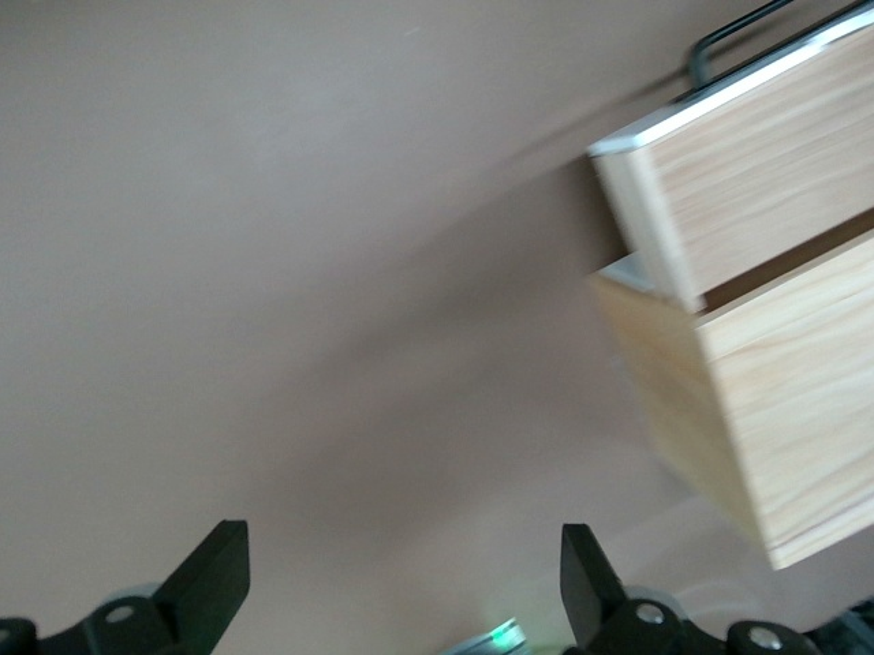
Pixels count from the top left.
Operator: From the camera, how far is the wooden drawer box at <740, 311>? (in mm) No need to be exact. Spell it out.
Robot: Three hundred seventy-seven millimetres
